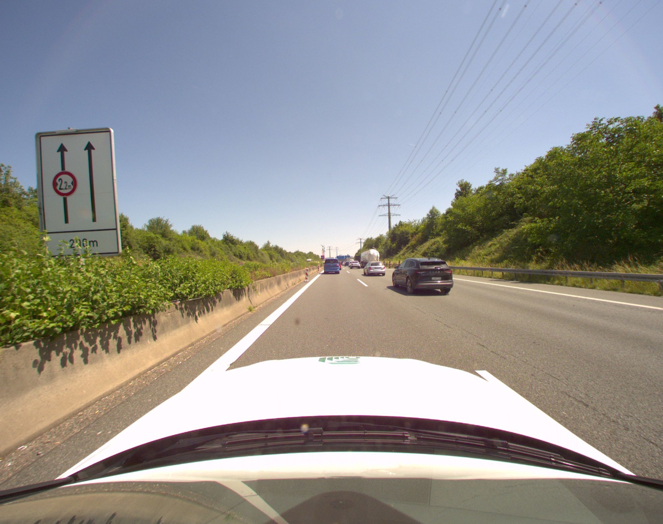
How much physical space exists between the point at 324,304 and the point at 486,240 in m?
30.5

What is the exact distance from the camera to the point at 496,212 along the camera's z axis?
102ft

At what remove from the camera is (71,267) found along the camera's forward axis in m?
24.1

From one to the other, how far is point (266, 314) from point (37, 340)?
5.11 m

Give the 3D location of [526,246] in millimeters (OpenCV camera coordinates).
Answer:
(17583, -1385, 22794)

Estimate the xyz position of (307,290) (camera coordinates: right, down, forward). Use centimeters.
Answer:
(-124, 147, 1334)

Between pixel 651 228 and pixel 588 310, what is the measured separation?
12.4 m

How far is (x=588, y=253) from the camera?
16761mm

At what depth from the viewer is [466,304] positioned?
27.7ft

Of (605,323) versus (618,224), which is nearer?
(605,323)

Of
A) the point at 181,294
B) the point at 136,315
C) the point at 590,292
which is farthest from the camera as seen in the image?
the point at 590,292

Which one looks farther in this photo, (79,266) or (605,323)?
(79,266)

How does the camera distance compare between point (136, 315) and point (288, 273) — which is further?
point (288, 273)

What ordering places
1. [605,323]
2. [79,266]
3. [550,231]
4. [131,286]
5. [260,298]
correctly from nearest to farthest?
[131,286], [605,323], [260,298], [550,231], [79,266]

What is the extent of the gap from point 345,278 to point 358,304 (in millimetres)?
13579

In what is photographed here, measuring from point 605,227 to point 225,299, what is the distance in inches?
857

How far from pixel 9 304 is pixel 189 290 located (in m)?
2.52

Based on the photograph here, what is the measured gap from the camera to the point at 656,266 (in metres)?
12.0

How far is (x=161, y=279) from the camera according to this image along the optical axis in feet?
13.8

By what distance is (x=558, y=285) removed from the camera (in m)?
13.2

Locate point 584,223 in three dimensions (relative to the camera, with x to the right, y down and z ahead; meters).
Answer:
(14.97, -2.22, 14.88)

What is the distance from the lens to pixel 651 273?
10125 mm

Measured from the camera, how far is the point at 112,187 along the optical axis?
4.24 m
